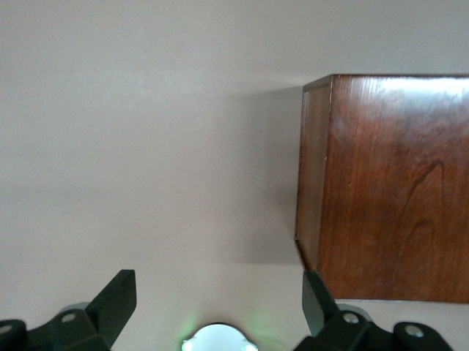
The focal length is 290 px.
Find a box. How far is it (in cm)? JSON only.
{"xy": [396, 183], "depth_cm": 40.2}
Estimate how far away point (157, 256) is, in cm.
68.3
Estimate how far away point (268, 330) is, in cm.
71.9
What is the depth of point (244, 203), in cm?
64.3
